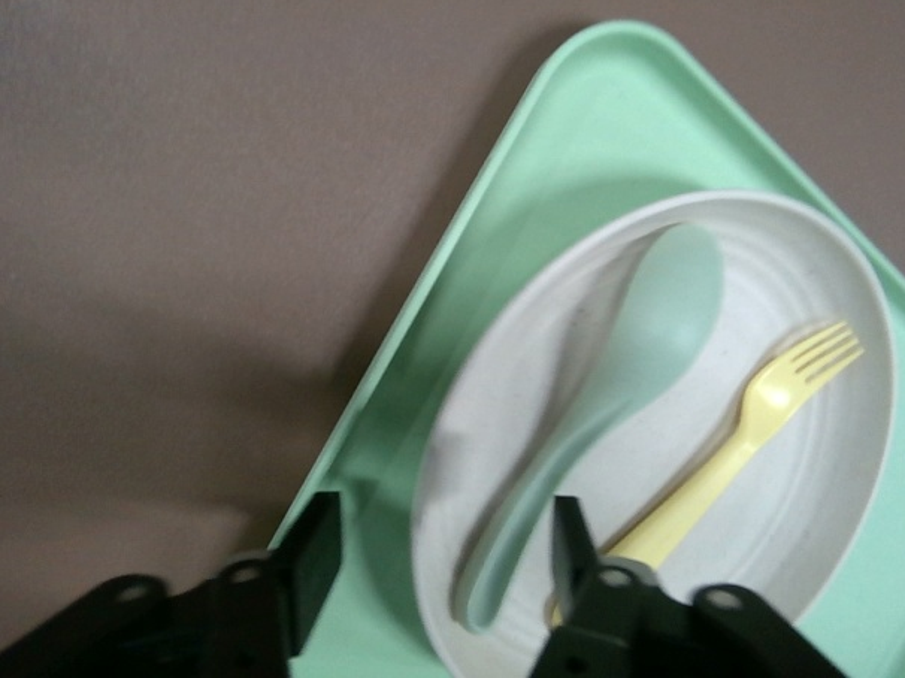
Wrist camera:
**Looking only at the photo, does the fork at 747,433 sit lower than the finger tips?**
No.

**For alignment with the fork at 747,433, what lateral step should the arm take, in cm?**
11.0 centimetres to the right.

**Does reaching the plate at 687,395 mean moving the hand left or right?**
Confirmed: right.

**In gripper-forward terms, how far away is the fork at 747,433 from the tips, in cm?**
Estimated 5.4 centimetres.

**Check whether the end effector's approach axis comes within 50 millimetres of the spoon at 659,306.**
no

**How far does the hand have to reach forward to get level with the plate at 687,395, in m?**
About 0.046 metres along the axis.

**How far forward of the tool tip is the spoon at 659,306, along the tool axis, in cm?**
That'd be 1.5 centimetres.

